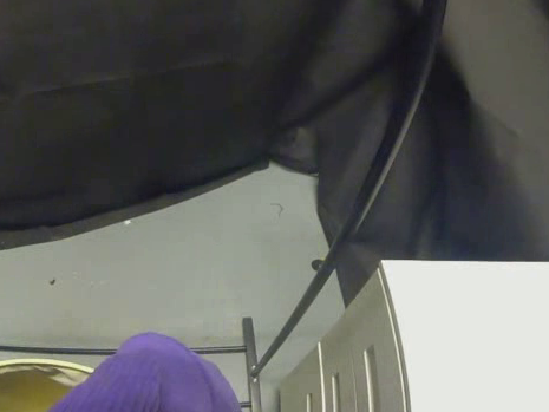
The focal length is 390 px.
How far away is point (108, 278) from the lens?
108.0 centimetres

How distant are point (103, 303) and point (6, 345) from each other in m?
0.343

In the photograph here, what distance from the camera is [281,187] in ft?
4.828

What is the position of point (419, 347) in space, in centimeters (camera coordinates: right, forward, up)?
(16.9, 36.5, -15.6)

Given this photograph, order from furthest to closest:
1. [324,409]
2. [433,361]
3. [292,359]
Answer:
[292,359], [324,409], [433,361]

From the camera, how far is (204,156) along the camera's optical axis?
124.1 cm

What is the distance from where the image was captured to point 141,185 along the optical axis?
3.942 ft

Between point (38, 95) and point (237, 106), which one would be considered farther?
point (237, 106)

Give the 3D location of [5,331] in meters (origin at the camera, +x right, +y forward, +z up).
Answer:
(-0.790, 0.863, -0.424)

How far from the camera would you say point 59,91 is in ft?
2.701

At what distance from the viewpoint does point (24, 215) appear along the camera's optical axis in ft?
3.410

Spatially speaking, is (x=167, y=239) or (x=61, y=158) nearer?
(x=61, y=158)

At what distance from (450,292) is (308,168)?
106.3 centimetres

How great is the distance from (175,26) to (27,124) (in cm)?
49.5

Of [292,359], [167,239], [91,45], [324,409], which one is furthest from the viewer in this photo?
[167,239]

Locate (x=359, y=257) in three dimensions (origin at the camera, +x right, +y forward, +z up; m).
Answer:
(0.287, 1.226, -0.179)

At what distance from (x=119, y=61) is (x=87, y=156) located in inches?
13.72

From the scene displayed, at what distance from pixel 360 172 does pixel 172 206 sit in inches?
26.46

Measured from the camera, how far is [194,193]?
1.338m

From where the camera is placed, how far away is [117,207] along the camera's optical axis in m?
1.211

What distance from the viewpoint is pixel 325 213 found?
1.365 m

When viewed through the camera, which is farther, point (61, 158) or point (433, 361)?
point (61, 158)

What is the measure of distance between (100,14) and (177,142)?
20.31 inches
